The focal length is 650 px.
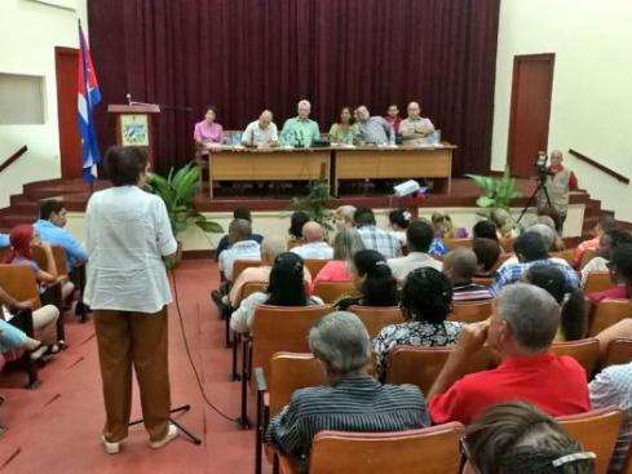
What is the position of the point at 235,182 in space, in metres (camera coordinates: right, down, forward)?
(-1.03, -0.70, 8.30)

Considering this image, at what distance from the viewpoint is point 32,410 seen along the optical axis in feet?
11.4

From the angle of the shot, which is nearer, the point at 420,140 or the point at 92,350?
the point at 92,350

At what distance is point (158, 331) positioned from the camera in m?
2.88

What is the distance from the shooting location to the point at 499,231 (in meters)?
5.93

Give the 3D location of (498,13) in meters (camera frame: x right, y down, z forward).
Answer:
(2.87, -3.53, 10.29)

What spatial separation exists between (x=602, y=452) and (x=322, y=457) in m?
0.86

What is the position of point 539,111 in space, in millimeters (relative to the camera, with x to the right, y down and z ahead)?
(3393, -1905, 9931)

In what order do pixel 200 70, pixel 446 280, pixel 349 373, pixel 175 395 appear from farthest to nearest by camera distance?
pixel 200 70
pixel 175 395
pixel 446 280
pixel 349 373

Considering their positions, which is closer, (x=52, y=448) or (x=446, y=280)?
(x=446, y=280)

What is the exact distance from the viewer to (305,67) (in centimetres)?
1005

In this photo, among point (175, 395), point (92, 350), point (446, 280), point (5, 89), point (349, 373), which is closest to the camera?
point (349, 373)

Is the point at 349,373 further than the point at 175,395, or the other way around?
the point at 175,395

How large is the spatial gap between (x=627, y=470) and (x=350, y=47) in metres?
8.96

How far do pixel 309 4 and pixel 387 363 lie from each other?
8480mm

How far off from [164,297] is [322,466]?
4.56 ft

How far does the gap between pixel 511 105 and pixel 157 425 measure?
8650mm

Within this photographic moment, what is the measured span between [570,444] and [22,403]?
329cm

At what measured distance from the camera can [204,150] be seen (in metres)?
8.37

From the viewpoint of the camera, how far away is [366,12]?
10.1 metres

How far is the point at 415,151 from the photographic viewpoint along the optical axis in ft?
26.6

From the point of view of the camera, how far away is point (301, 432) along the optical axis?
1.85 m

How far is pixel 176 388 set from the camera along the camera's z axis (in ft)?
12.6
